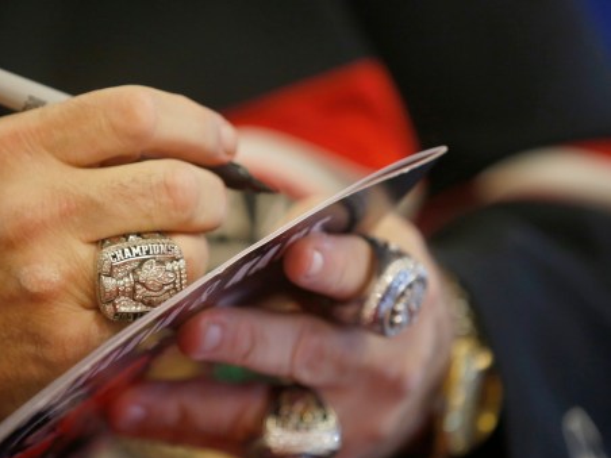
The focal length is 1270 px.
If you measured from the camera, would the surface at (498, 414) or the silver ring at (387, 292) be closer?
The silver ring at (387, 292)
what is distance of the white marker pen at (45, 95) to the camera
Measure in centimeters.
39.6 cm
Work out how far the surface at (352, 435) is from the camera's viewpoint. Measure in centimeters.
50.3 cm
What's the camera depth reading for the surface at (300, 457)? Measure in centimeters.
45.4 cm
